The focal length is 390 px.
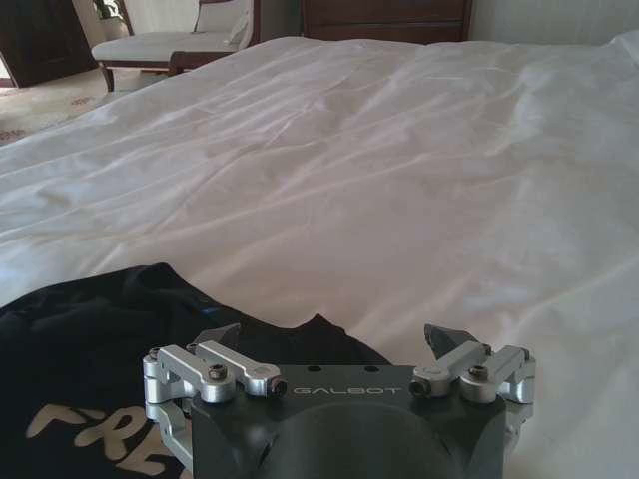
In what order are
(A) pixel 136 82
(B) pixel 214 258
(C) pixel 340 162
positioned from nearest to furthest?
(B) pixel 214 258, (C) pixel 340 162, (A) pixel 136 82

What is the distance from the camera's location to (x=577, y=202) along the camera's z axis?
17.43 inches

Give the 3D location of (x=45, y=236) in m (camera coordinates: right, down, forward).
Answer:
(-0.317, -0.006, 0.454)

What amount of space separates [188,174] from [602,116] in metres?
0.647

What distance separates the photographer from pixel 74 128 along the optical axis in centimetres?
75.7

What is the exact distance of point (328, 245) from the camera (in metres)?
0.410

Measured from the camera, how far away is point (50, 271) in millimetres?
394

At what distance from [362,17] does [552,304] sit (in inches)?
109.18

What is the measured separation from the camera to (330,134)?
66.6 centimetres

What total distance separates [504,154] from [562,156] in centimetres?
7.3

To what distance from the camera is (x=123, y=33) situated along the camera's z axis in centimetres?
500.4

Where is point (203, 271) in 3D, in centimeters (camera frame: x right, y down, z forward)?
(-11.2, 3.0, 38.8)

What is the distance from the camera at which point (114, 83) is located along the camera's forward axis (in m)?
3.659

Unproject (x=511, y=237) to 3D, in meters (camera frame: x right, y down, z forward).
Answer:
(0.207, -0.005, 0.410)

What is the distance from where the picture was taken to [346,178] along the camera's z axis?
0.525m

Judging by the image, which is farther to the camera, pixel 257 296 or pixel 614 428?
pixel 257 296

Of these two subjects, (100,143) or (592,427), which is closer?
(592,427)

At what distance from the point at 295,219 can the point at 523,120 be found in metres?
0.438

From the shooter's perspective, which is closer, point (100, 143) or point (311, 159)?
point (311, 159)

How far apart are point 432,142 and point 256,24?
2540mm

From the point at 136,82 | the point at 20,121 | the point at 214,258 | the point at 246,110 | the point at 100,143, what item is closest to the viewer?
the point at 214,258

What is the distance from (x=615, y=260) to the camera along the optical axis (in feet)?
1.194

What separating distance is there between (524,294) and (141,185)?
499 millimetres
